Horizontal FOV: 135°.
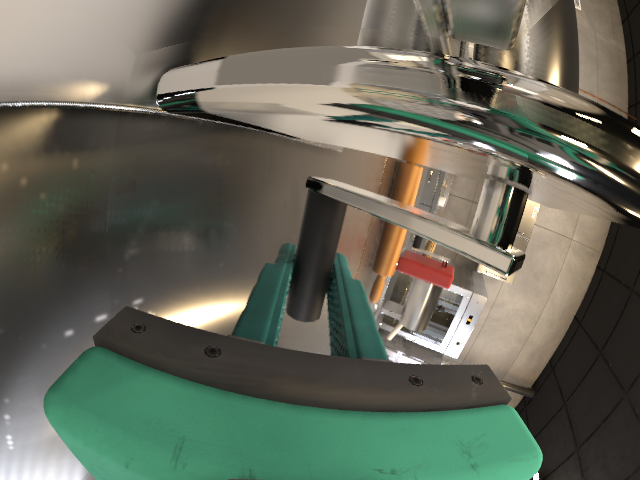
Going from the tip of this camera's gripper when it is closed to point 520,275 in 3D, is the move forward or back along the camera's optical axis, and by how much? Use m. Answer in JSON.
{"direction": "forward", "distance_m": 2.070}

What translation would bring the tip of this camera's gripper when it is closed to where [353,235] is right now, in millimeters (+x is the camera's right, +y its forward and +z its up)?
(57, 203, 24)

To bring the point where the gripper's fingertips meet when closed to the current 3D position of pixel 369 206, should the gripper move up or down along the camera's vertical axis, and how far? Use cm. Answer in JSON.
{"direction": "up", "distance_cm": 3.3}

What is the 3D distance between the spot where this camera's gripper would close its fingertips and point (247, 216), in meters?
0.060

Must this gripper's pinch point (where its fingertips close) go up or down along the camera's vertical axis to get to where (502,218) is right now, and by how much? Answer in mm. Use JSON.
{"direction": "up", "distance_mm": 25}

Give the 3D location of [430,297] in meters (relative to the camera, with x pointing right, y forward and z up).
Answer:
(0.353, 0.807, -0.184)

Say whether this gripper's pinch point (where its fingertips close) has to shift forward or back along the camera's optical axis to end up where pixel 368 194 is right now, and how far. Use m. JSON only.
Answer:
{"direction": "back", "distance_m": 0.076}

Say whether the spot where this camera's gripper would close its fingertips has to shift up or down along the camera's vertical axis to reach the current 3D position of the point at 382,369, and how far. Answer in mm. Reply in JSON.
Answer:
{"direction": "down", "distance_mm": 21}

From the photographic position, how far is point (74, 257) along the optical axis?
8.8cm

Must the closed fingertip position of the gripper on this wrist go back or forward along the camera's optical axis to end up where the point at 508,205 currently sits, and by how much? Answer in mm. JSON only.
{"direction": "back", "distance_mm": 132}

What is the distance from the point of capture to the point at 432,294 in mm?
803

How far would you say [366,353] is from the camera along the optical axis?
0.311ft

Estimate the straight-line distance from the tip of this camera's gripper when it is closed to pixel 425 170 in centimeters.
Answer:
81.9

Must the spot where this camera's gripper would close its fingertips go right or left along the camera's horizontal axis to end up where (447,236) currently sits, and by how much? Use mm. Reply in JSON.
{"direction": "right", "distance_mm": 53}

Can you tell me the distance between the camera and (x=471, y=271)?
2.471 meters

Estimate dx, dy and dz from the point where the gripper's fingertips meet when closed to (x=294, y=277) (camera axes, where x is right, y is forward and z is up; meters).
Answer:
(-0.010, -0.035, -0.007)

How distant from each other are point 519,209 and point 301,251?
122 millimetres

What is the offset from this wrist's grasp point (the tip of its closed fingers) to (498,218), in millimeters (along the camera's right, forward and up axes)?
(67, -129, 25)
